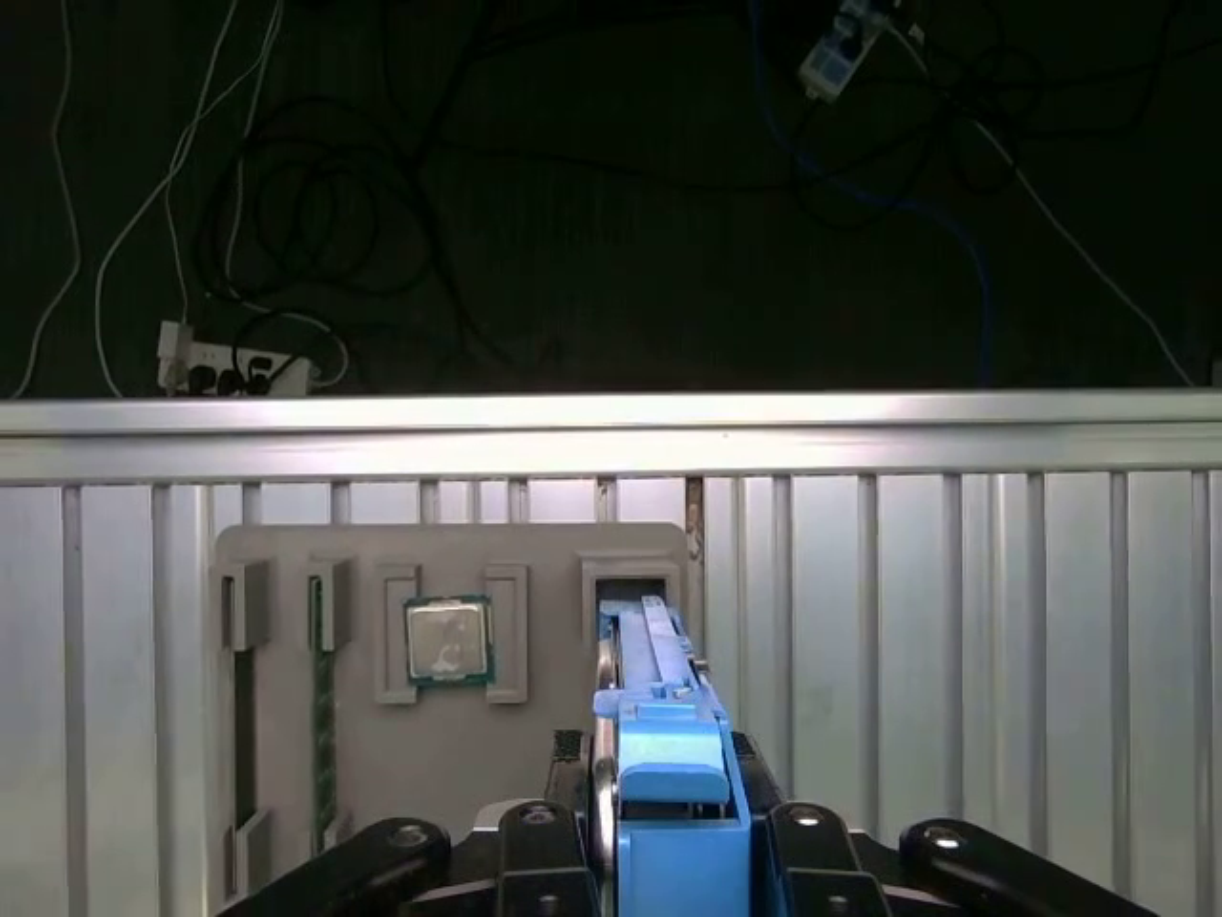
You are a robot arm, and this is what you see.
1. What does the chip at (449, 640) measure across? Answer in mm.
~36 mm.
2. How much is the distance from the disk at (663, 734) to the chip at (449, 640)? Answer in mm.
~205 mm.
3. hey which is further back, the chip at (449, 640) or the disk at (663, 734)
The chip.
